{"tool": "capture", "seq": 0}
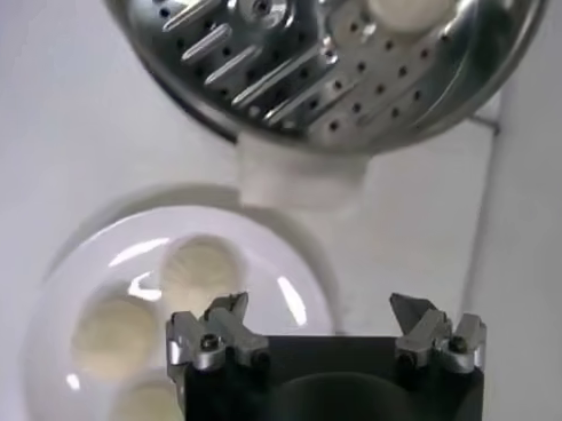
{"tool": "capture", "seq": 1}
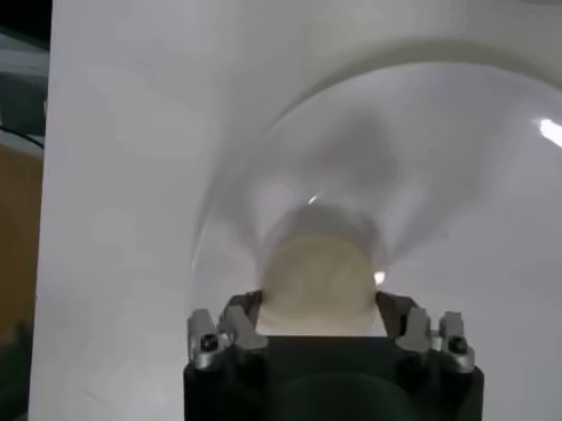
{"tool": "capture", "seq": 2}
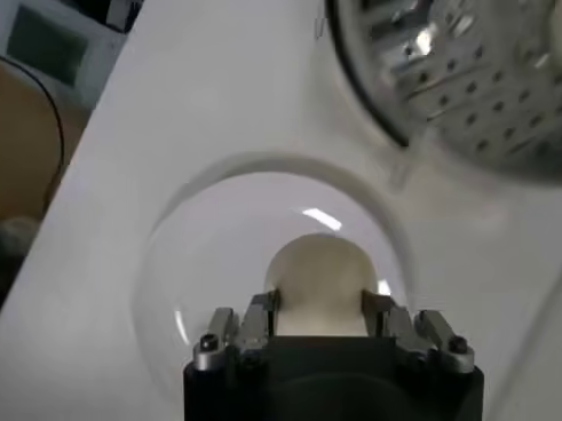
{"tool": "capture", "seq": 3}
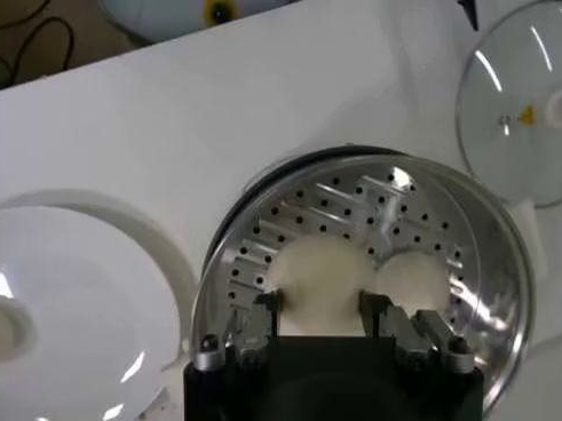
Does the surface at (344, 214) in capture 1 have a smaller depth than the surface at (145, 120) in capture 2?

yes

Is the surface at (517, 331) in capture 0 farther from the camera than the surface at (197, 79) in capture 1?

yes

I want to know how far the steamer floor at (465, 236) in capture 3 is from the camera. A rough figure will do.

14 in

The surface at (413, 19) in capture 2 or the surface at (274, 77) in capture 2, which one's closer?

the surface at (413, 19) in capture 2

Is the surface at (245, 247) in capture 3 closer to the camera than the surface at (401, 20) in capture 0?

no

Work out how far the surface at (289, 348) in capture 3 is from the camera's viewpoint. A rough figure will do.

6 in

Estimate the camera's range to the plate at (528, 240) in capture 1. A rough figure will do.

9 in

